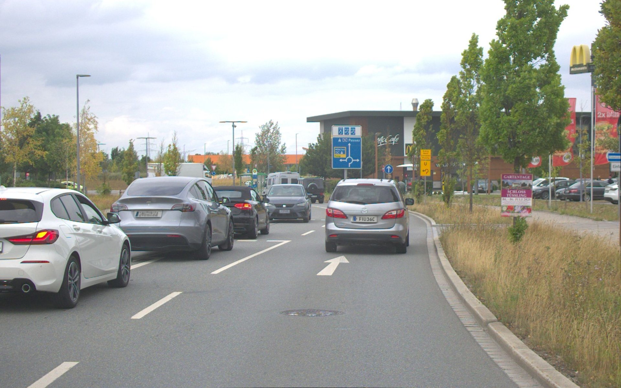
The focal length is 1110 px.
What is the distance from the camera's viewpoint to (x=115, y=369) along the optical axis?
29.4 ft

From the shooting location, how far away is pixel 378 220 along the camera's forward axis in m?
22.7

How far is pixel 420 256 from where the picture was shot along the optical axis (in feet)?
76.2

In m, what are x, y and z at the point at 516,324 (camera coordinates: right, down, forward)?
(2.03, 1.31, 10.81)

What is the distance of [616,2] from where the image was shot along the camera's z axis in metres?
11.0

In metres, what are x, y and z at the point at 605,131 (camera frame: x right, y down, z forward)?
(15.32, -2.99, 57.06)

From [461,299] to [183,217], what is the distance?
7.59m

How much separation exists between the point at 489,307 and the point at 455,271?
5.63m

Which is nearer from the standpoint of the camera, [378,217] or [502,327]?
[502,327]

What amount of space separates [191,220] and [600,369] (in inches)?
520

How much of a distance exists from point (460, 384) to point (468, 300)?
228 inches

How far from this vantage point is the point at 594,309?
1166 cm

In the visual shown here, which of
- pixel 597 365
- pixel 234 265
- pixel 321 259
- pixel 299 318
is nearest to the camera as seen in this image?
pixel 597 365

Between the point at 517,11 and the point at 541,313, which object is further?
the point at 517,11

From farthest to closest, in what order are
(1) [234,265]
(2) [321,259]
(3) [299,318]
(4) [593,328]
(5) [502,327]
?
1. (2) [321,259]
2. (1) [234,265]
3. (3) [299,318]
4. (5) [502,327]
5. (4) [593,328]

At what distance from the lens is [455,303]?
14.0 metres

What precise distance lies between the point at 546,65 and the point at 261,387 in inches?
591

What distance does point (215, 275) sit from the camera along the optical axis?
59.4 feet

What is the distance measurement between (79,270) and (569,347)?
20.0ft

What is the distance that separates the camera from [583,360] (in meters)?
8.37

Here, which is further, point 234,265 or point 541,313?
point 234,265

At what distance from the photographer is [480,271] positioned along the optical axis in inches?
664

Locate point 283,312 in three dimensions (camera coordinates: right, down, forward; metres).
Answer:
(-0.29, 1.41, 12.87)
